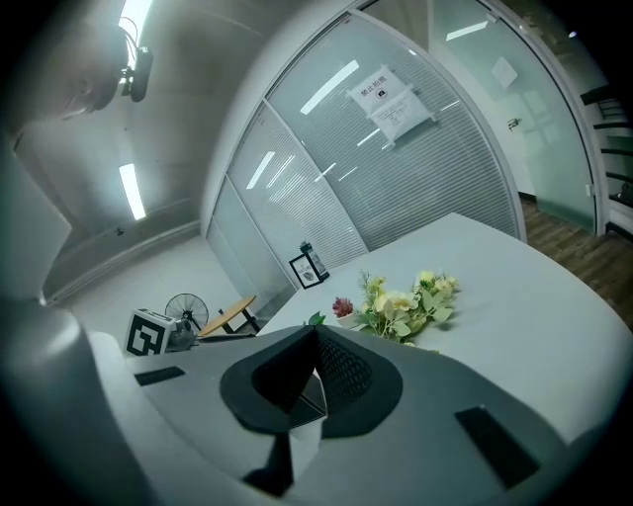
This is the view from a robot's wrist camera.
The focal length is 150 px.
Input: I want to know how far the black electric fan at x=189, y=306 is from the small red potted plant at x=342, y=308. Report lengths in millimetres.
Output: 2968
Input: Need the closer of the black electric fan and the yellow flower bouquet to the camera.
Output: yellow flower bouquet
